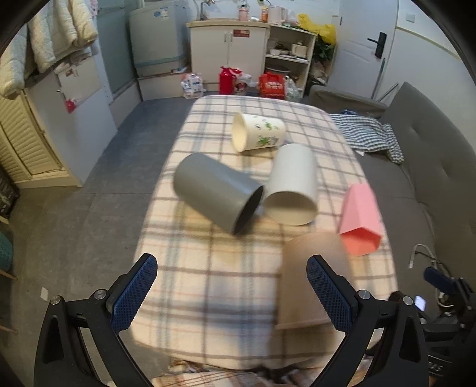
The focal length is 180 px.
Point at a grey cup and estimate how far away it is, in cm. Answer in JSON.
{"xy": [223, 194], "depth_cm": 19.1}
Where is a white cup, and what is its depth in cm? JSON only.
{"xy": [252, 132], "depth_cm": 27.7}
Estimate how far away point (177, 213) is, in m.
0.248
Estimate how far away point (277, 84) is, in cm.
142.6
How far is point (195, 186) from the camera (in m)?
0.204
